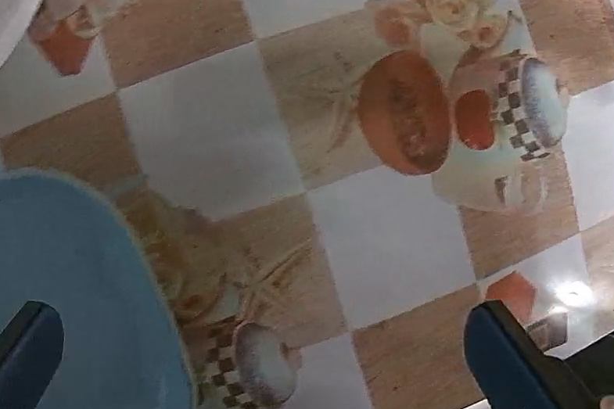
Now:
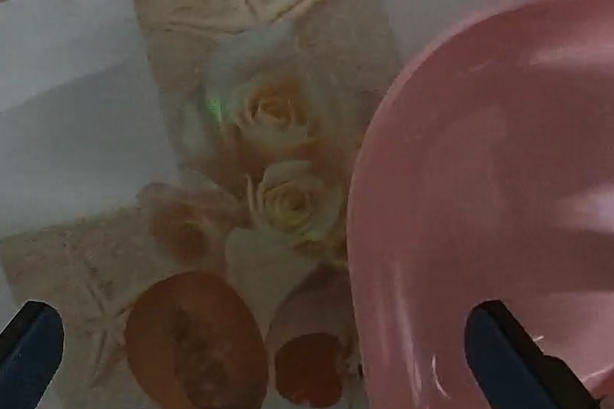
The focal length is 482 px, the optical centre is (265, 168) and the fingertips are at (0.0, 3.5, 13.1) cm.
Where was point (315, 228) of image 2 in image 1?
[467, 23]
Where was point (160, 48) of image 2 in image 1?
out of view
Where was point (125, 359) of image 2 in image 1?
[357, 121]
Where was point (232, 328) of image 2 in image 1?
[426, 89]
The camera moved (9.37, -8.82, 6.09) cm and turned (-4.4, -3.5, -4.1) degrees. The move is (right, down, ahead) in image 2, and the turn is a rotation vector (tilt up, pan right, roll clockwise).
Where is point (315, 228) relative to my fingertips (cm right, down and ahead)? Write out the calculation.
In image 1: (467, 23)
Lens distortion: too large to triangulate
Depth by eye: about 12.4 cm
Right of the camera = (x - centre x) * depth / focal length = (315 - 265) * 12.4 / 482 = 1.3 cm
Down from the camera = (y - centre y) * depth / focal length = (228 - 168) * 12.4 / 482 = 1.5 cm
Offset = (right, down, depth) - fingertips = (1.3, 1.5, 12.4) - (0.0, 3.5, 13.1) = (1.3, -2.0, -0.7) cm
Would the fingertips close on that exact spot? no
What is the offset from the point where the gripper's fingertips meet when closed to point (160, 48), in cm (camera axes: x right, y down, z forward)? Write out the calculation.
In image 1: out of view, so can't triangulate
Depth by eye: about 12.0 cm
Right of the camera = (x - centre x) * depth / focal length = (160 - 265) * 12.0 / 482 = -2.6 cm
Down from the camera = (y - centre y) * depth / focal length = (48 - 168) * 12.0 / 482 = -3.0 cm
Offset = (right, down, depth) - fingertips = (-2.6, -3.0, 12.0) - (0.0, 3.5, 13.1) = (-2.6, -6.5, -1.1) cm
Would the fingertips close on that exact spot? no
